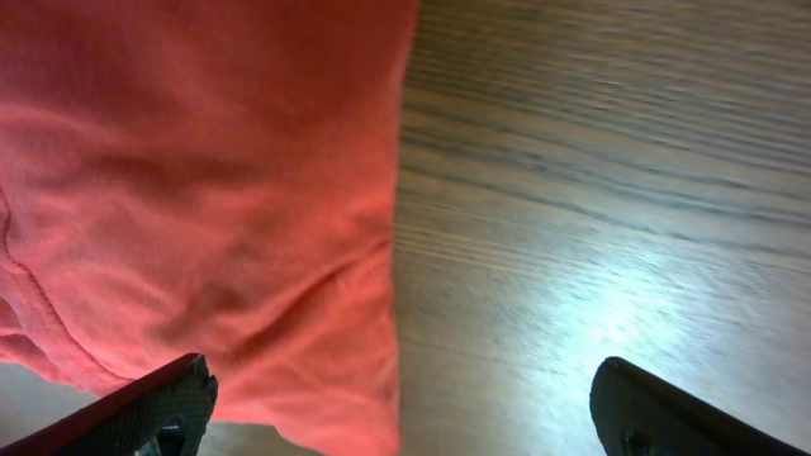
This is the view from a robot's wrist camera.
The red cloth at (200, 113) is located 9 cm from the end effector's fingertips.
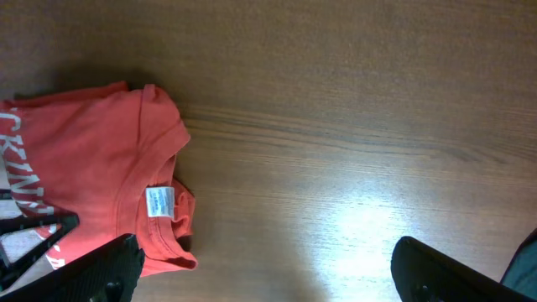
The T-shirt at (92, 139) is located 26 cm from the end effector's fingertips.
